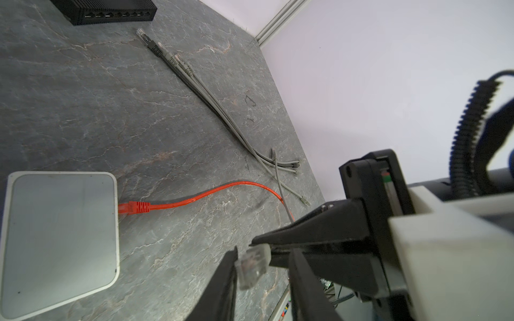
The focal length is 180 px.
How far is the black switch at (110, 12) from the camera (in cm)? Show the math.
Actual size ~ 13.7 cm
Edges: (61, 12), (155, 12)
Apparent size = 155 - 61 = 94 px
Depth = focal length * actual size / apparent size = 180 * 13.7 / 94 = 26.2 cm
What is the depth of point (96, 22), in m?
0.26
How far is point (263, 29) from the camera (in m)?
0.76
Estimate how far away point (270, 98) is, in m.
0.63
